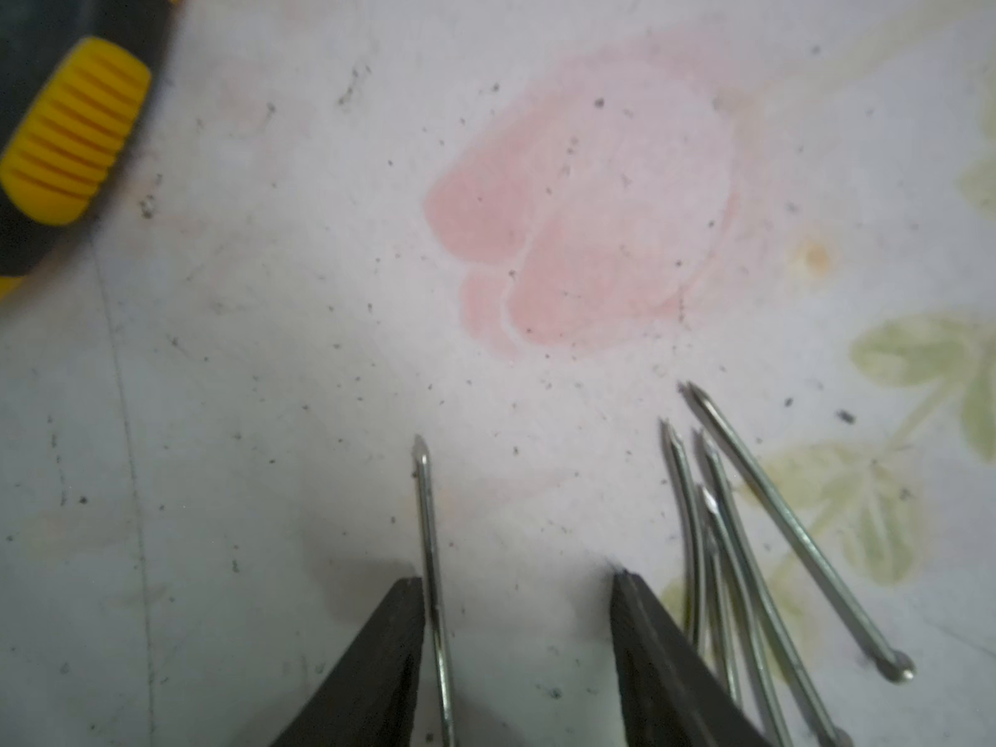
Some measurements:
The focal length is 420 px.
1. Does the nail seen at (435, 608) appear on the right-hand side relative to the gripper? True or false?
false
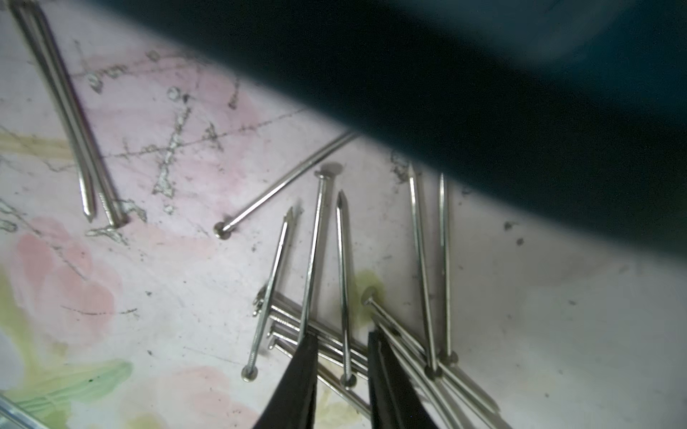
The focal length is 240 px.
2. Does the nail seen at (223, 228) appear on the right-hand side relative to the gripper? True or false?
false
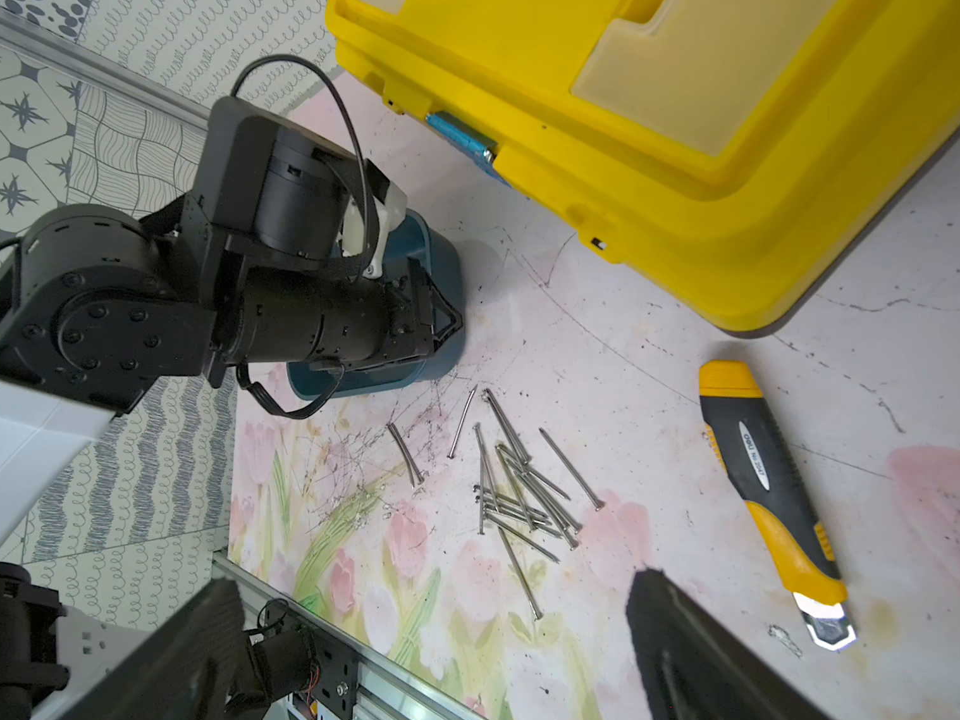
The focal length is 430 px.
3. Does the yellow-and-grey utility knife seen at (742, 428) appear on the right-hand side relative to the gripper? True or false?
true
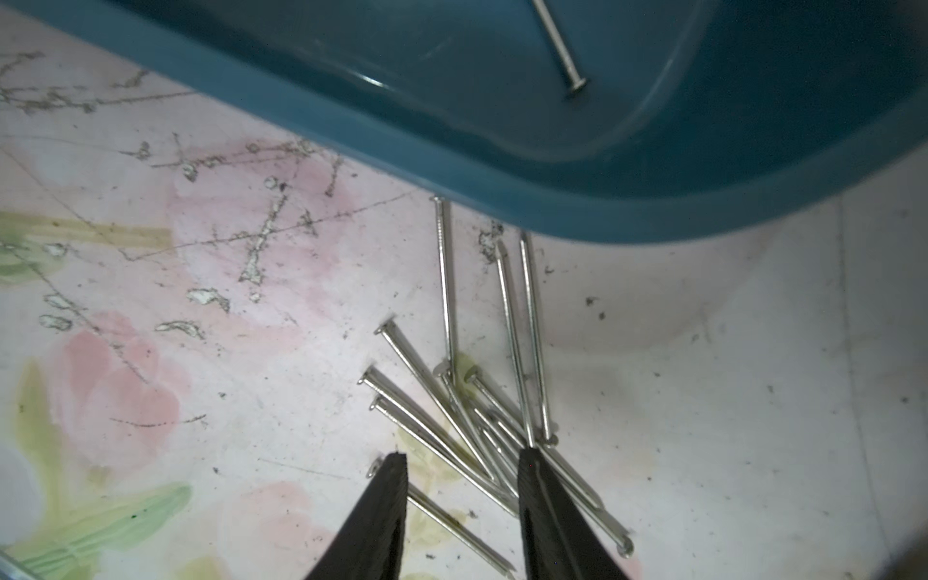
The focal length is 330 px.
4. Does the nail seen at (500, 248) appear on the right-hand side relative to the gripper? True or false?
true
